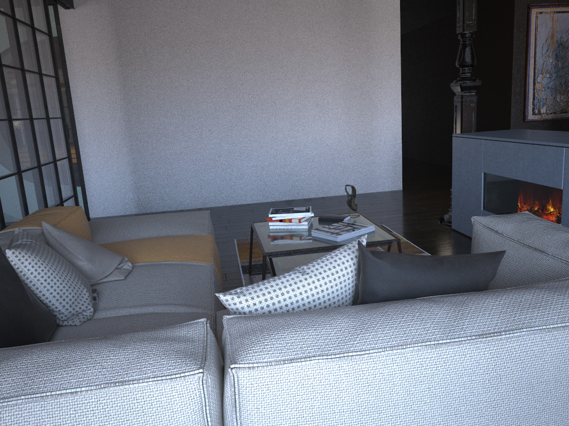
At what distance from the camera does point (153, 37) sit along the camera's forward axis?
222 inches

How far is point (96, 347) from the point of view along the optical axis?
1075 mm

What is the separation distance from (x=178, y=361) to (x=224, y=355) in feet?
0.48

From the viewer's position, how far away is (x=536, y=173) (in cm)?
314

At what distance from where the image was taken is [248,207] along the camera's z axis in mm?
5979

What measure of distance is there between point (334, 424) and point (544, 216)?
2652 mm

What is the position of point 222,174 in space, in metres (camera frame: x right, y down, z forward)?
(-0.76, -0.52, 6.08)

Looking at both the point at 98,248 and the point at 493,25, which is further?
the point at 493,25

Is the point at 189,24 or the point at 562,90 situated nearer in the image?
the point at 189,24

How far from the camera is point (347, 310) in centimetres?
120

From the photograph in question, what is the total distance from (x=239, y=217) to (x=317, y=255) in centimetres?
233

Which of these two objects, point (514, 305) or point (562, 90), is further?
point (562, 90)

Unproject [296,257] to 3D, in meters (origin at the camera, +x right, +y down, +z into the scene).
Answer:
(0.08, 0.27, 3.20)

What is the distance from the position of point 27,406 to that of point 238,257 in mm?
2981

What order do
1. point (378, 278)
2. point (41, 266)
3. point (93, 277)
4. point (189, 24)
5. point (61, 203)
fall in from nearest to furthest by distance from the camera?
1. point (378, 278)
2. point (41, 266)
3. point (93, 277)
4. point (61, 203)
5. point (189, 24)

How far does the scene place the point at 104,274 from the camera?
2243 mm

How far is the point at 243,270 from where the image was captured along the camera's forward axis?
3597 millimetres

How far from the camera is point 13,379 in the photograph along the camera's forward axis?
100cm

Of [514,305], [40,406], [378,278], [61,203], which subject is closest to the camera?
[40,406]

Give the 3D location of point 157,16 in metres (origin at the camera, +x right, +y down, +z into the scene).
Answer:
(-1.44, -2.28, 5.61)

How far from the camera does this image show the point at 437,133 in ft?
28.3

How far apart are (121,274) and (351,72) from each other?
4.57 meters

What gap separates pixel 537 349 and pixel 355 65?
542 centimetres
